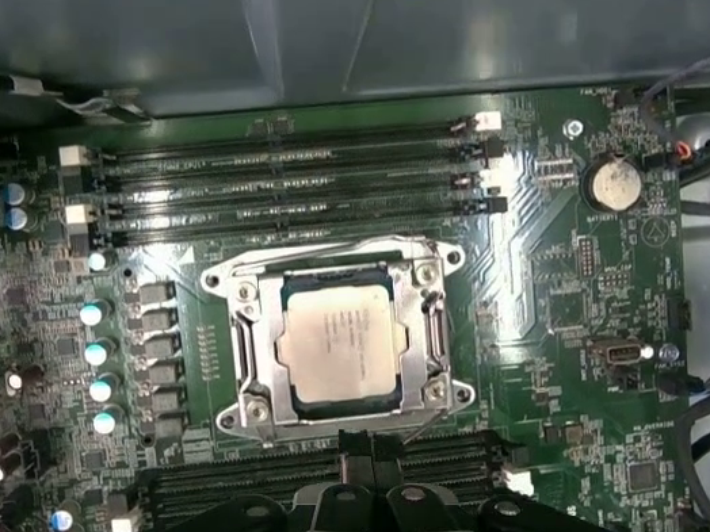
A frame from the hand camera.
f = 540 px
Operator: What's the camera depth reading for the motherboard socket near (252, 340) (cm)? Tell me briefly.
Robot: 20.7 cm from the camera.
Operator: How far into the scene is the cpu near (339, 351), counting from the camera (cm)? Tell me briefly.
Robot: 20.7 cm from the camera.
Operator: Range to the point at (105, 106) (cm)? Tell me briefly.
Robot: Somewhere near 18.2 cm.
